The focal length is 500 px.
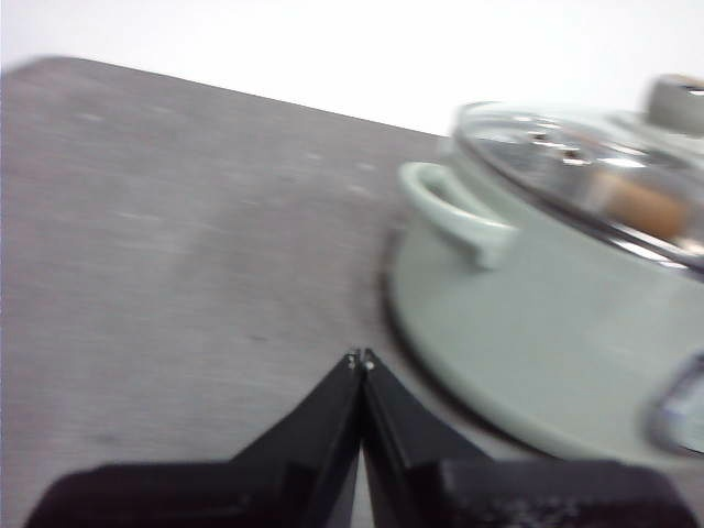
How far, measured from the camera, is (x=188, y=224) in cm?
39.0

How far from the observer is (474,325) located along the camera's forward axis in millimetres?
262

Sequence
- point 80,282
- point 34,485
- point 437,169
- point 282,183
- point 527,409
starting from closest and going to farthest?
point 34,485 → point 527,409 → point 437,169 → point 80,282 → point 282,183

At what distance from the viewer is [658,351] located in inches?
8.46

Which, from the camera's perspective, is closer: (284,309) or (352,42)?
(284,309)

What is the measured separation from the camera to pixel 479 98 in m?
0.775

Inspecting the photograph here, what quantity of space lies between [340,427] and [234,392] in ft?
0.610

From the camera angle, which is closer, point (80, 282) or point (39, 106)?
point (80, 282)

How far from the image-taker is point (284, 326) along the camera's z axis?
0.316 m

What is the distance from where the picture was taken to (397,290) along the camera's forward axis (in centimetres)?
31.8

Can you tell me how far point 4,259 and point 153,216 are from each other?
4.13 inches

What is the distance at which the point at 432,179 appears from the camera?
281 mm

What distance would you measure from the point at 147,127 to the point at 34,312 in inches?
12.46

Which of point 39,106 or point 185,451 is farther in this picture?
point 39,106

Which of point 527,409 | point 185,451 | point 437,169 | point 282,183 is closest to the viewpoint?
point 185,451

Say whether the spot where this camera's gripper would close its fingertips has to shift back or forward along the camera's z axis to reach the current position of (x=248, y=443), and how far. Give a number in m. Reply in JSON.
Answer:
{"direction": "forward", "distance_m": 0.108}

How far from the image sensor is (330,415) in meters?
0.094

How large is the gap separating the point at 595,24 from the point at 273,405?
735 millimetres

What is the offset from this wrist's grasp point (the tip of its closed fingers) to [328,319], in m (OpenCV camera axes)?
(-0.021, 0.010, 0.200)

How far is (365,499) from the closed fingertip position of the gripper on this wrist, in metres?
0.129

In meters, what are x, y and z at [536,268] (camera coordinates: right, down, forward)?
(0.081, 0.002, 0.231)

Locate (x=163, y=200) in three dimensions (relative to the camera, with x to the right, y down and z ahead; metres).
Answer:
(-0.161, -0.052, 0.410)

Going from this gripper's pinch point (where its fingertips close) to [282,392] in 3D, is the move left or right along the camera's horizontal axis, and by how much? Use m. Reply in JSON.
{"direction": "left", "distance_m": 0.042}

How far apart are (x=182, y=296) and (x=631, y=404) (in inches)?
10.10

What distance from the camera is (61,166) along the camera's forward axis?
0.418 meters

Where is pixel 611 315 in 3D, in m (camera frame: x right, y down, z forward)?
(0.109, 0.022, 0.218)

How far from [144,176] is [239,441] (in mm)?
286
